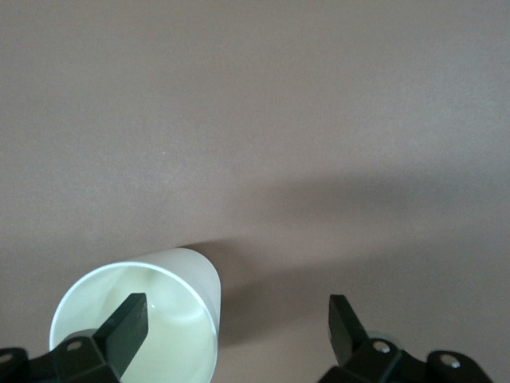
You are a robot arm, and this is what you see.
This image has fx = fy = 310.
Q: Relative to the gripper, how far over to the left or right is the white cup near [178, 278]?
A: It's 2.5 cm left.
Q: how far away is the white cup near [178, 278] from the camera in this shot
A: Around 13.9 cm.
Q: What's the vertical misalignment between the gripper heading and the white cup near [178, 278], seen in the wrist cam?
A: I'd say 2.7 cm up.
